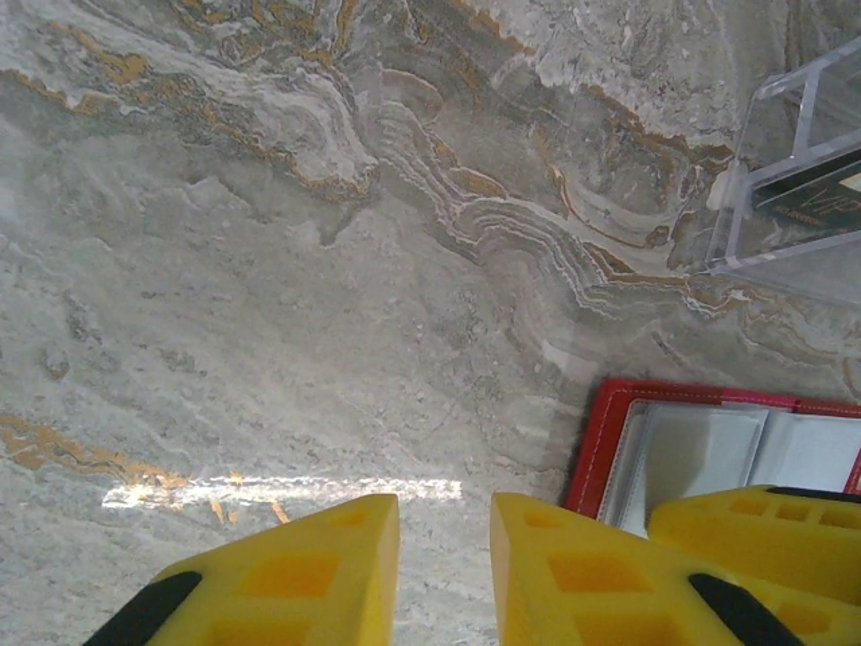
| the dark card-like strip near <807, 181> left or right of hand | right |
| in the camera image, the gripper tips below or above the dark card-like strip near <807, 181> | below |
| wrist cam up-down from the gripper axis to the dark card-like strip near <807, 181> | up: 0.043 meters |
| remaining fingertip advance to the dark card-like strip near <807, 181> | 0.091 meters |
